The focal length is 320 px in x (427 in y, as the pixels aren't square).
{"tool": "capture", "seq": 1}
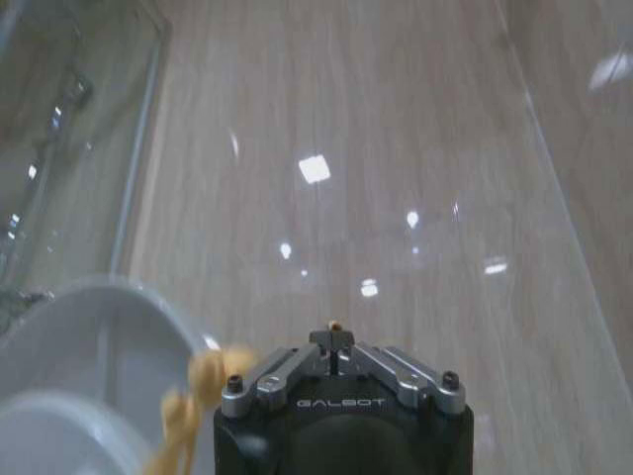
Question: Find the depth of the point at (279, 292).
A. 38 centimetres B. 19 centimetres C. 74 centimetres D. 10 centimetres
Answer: C. 74 centimetres

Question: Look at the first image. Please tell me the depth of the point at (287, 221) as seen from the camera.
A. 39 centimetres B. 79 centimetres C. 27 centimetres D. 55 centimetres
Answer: B. 79 centimetres

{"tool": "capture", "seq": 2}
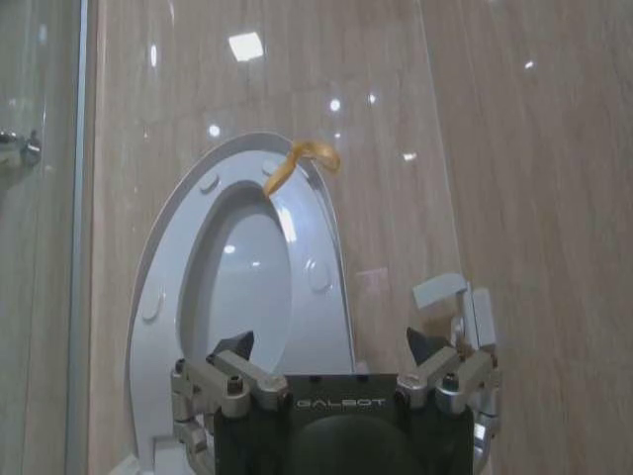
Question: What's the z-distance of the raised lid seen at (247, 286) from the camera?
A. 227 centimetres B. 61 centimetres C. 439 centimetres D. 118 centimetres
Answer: B. 61 centimetres

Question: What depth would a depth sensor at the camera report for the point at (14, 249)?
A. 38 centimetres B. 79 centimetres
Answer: B. 79 centimetres

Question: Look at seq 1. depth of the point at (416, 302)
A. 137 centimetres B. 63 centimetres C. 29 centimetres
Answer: B. 63 centimetres

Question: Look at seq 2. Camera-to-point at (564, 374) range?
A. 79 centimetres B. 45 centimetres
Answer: B. 45 centimetres

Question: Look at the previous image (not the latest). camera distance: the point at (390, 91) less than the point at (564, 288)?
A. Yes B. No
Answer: B. No

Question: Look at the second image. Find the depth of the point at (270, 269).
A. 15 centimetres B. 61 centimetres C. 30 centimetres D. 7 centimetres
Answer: B. 61 centimetres

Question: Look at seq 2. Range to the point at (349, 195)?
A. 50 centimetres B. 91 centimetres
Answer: B. 91 centimetres

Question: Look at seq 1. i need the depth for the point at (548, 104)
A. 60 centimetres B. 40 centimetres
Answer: A. 60 centimetres

